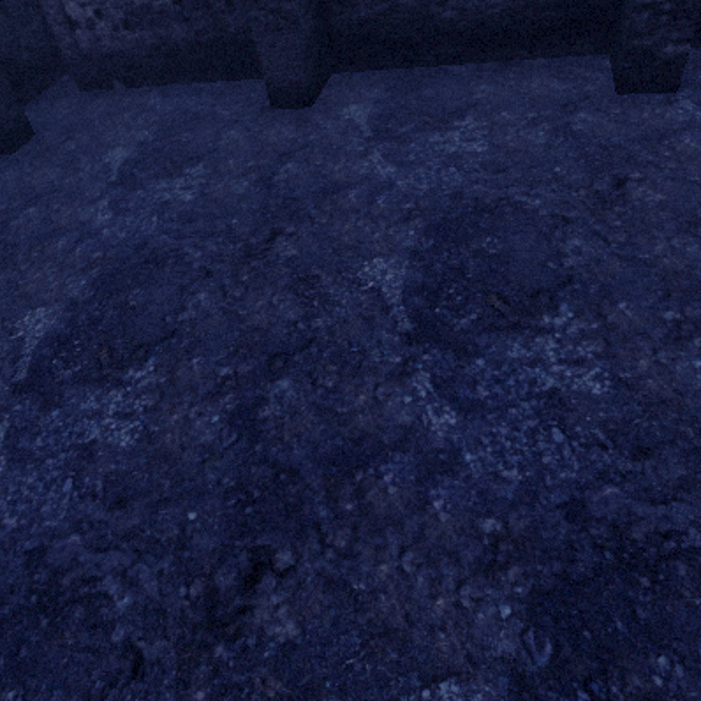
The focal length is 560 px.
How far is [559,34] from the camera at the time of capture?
7264 millimetres

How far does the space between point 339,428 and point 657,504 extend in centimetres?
191

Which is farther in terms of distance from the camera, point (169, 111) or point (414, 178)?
point (169, 111)

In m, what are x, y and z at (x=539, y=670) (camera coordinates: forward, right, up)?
(2.93, 0.89, -1.52)

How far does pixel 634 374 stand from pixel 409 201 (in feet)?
8.89

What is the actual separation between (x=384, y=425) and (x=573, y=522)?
4.09ft

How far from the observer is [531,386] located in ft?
13.2

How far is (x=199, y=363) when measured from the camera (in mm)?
4541

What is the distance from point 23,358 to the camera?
484 centimetres

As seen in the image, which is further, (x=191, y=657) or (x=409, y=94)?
(x=409, y=94)

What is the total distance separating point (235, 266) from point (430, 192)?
213cm

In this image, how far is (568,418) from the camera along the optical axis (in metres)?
3.84

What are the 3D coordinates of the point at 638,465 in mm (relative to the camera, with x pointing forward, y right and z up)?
(3573, 1676, -660)

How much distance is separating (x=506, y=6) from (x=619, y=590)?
694 centimetres

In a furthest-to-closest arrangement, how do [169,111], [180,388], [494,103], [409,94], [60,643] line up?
[169,111] → [409,94] → [494,103] → [180,388] → [60,643]

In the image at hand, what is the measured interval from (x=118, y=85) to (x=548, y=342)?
854cm

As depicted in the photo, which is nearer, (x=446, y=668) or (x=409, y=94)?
(x=446, y=668)

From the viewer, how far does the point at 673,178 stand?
5.40m

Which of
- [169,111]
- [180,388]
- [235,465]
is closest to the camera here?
[235,465]

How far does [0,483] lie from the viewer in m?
3.97

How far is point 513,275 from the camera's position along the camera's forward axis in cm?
479

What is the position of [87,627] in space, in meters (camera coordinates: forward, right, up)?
(3.25, -1.54, -1.59)

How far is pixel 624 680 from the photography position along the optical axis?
288 cm
